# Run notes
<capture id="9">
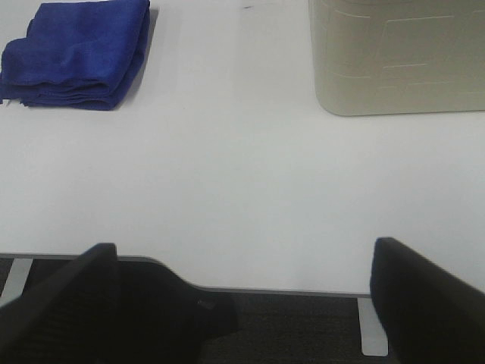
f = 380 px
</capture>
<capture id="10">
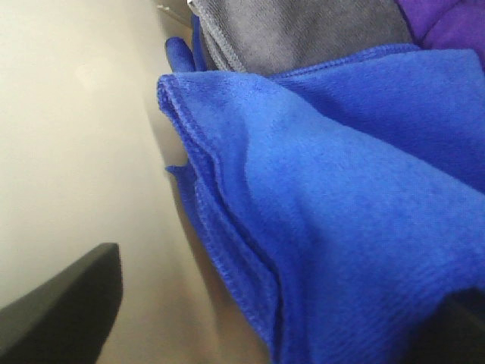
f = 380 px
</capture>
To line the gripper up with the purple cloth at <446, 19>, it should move 9.6 cm to the right and 7.4 cm up.
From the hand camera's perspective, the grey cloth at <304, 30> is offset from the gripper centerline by 6.9 cm up.
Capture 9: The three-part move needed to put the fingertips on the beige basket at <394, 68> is 12.7 cm to the right, 3.8 cm up and 21.3 cm forward.
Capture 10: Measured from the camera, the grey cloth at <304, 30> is 17.8 cm away.
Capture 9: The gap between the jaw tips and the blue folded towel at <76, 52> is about 39.1 cm.
